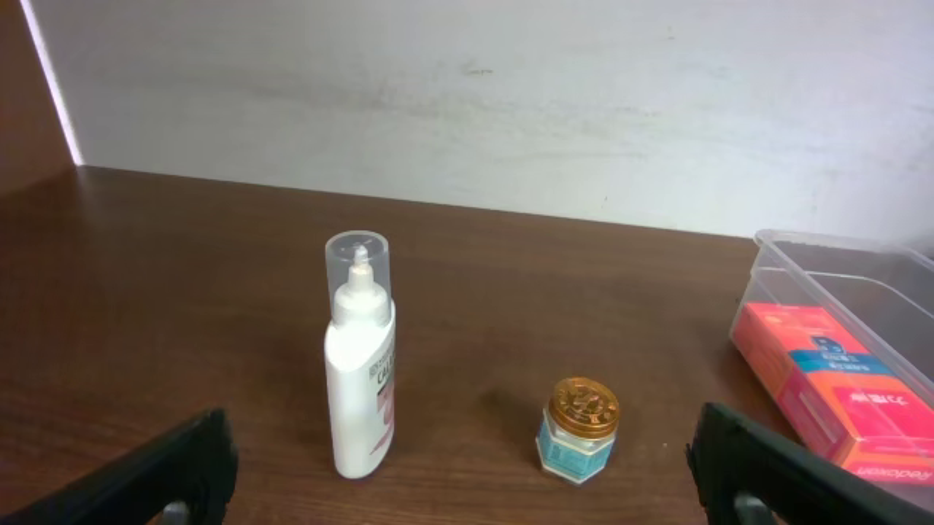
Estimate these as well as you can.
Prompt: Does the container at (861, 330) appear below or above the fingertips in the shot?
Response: above

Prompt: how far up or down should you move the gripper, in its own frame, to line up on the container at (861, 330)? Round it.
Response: 9 centimetres down

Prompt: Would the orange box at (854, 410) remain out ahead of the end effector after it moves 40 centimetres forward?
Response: no

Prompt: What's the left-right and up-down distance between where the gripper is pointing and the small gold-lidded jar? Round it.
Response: 6 centimetres right; 13 centimetres down

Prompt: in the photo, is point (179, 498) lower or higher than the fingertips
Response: lower

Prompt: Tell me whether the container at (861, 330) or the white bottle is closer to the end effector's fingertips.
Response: the white bottle

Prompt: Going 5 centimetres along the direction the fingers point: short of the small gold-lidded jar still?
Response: yes

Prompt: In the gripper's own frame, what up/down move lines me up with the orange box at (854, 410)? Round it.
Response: 14 centimetres down

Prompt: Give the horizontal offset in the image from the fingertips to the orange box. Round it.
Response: 24 centimetres right

